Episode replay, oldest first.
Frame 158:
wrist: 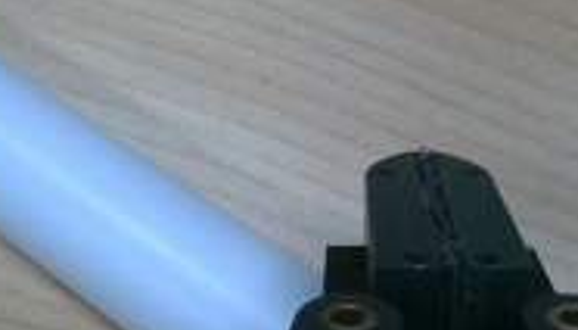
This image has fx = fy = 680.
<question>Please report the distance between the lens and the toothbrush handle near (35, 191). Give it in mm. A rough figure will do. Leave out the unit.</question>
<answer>127</answer>
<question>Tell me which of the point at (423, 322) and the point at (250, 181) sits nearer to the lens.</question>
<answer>point at (423, 322)</answer>
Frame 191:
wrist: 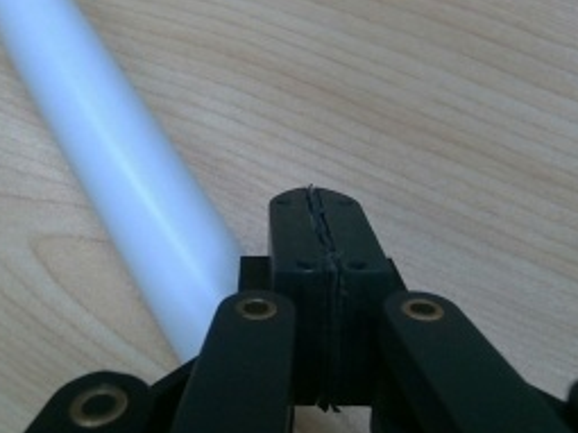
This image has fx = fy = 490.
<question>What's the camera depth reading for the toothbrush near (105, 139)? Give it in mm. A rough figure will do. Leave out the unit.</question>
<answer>126</answer>
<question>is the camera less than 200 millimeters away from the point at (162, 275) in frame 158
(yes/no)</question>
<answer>yes</answer>
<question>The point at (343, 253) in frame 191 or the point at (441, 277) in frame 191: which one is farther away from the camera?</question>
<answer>point at (441, 277) in frame 191</answer>
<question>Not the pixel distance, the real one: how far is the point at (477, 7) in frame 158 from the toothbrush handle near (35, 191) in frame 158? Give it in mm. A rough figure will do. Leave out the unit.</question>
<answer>97</answer>
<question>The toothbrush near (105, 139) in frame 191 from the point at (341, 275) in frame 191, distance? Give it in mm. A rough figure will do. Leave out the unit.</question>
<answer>80</answer>
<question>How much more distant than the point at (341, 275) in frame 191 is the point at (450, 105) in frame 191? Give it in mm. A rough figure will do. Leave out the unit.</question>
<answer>69</answer>
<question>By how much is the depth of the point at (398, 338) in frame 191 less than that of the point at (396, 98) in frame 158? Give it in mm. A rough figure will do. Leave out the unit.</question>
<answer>72</answer>
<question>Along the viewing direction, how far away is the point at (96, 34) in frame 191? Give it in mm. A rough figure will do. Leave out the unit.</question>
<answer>146</answer>
